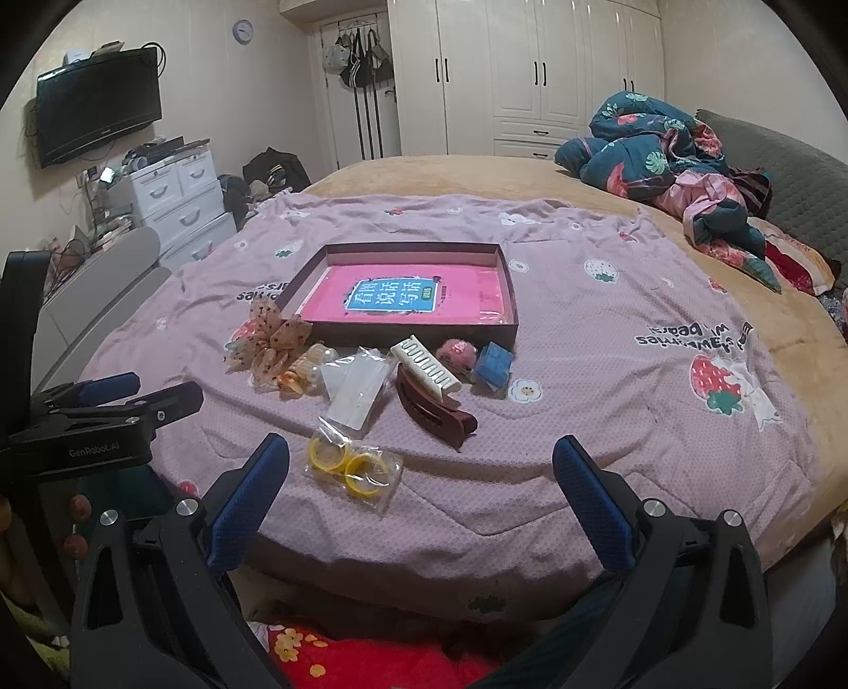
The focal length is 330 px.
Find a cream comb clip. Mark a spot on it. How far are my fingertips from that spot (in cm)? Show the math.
Where the fingertips would meet: at (423, 437), depth: about 12.9 cm
Cream comb clip: at (413, 355), depth: about 31.3 cm
Ahead = object depth - fingertip depth = 31.3 - 12.9 = 18.4 cm
Right of the fingertips: about -0.8 cm
Down from the fingertips: about -3.0 cm
Straight-line distance = sqrt(ahead^2 + right^2 + down^2) = sqrt(18.4^2 + (-0.8)^2 + (-3.0)^2) = 18.7 cm
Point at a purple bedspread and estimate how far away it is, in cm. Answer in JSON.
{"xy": [637, 357], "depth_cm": 32.6}
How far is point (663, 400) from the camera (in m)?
0.274
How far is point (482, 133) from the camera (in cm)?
225.6
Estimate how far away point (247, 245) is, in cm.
64.1
